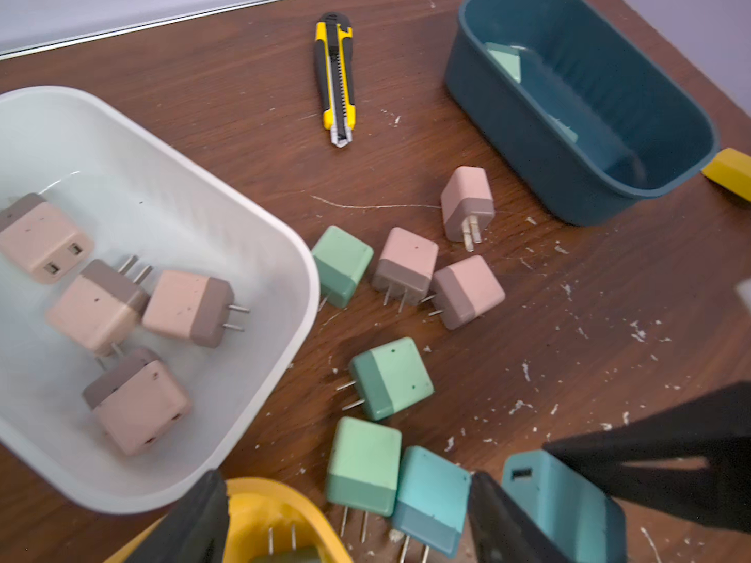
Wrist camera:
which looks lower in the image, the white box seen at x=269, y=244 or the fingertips the fingertips
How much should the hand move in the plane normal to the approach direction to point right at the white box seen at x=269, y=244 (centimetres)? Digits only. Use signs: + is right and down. [-4.8, -0.3]
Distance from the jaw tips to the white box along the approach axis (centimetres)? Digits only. 15.5
